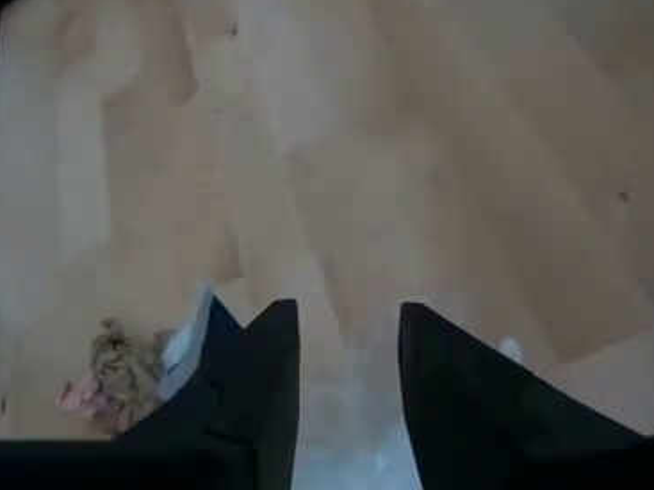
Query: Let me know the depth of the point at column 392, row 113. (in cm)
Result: Around 34 cm.
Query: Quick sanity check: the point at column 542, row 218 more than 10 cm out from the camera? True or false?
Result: True.
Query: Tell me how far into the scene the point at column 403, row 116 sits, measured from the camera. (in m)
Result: Around 0.34 m.
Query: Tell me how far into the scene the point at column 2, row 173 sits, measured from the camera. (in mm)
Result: Around 461 mm.
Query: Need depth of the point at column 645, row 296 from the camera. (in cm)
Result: Around 25 cm.
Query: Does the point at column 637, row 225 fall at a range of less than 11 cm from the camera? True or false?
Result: False.
